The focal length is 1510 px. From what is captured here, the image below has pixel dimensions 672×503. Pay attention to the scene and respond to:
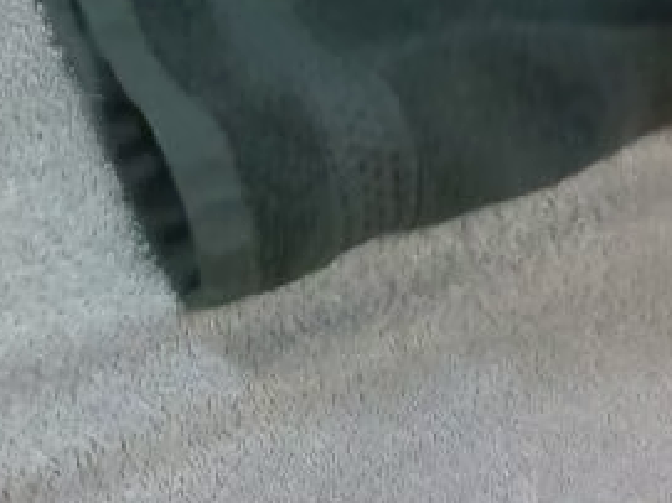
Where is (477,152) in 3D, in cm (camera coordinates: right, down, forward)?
(4.4, -3.1, 47.7)

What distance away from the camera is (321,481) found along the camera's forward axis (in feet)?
1.417

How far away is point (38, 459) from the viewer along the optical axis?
0.388 metres

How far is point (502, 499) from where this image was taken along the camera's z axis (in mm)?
465

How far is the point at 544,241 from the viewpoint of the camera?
0.508m

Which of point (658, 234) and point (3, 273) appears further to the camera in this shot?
point (658, 234)

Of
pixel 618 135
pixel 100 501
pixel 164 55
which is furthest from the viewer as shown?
pixel 618 135

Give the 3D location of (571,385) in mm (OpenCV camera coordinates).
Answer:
(77, 44, 495)

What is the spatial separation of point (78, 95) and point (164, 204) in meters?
0.040

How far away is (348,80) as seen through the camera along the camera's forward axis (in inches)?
18.53

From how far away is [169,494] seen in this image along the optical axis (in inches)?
15.94

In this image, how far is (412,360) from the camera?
46.3 centimetres

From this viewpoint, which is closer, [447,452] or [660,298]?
[447,452]

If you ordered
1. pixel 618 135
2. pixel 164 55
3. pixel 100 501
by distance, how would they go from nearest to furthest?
pixel 100 501, pixel 164 55, pixel 618 135

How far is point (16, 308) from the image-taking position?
398 mm

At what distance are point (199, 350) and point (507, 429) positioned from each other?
109 millimetres

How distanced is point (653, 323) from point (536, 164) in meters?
0.074

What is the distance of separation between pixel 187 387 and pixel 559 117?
0.523 feet

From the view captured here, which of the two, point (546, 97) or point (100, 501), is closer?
point (100, 501)

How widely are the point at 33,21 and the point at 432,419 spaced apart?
16.8 cm

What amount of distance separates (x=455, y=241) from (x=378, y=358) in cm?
5.3

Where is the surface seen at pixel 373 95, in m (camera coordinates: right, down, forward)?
(0.011, -0.048, 0.465)

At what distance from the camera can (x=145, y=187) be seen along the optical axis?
0.430m
